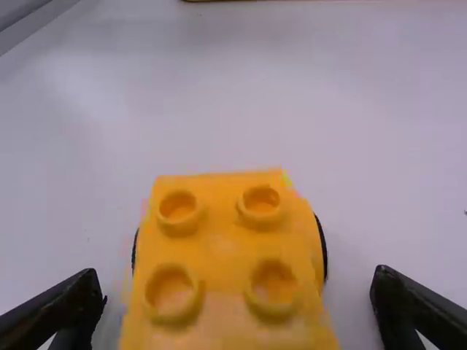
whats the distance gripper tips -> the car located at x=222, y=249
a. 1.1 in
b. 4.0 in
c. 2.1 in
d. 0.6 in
a. 1.1 in

